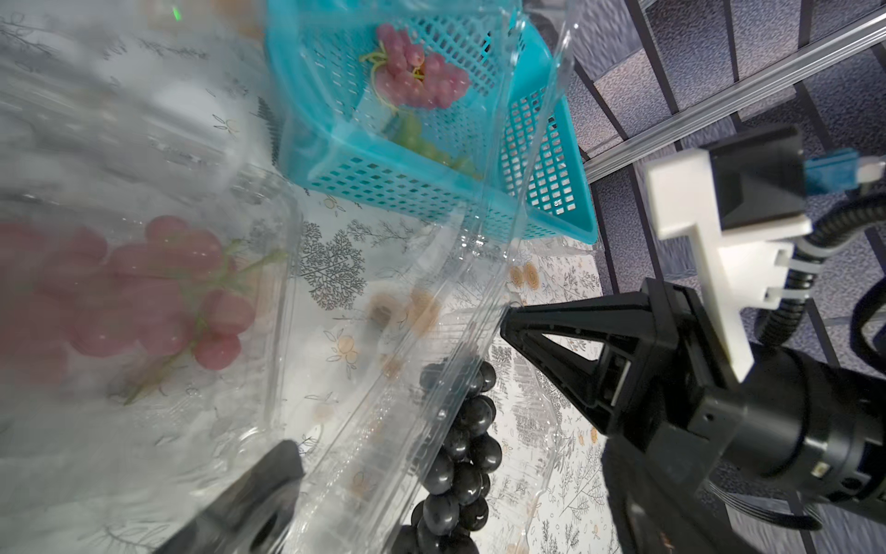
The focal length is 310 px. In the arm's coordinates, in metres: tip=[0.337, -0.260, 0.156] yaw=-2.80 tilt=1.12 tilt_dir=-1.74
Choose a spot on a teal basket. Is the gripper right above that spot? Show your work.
Teal basket: pixel (395, 183)
Going straight down, the gripper lands at: (281, 440)
Error right in the picture ~ 0.019 m
Error up in the picture ~ 0.149 m
Picture right, in the arm's axes = (cos(yaw), sin(yaw)) = (cos(-2.80), sin(-2.80)) = (-0.942, -0.335)
Picture up, in the arm's axes = (-sin(yaw), cos(yaw)) = (0.335, -0.942)
Move = error right * picture right + error up * picture up = 0.019 * (-0.942, -0.335) + 0.149 * (0.335, -0.942) = (0.032, -0.147) m
New position = tip + move = (0.337, -0.260) + (0.032, -0.147) = (0.369, -0.407) m
Length of the move = sqrt(0.032**2 + (-0.147)**2) = 0.150 m
Lined up (within 0.02 m)? 0.150 >= 0.02, so no
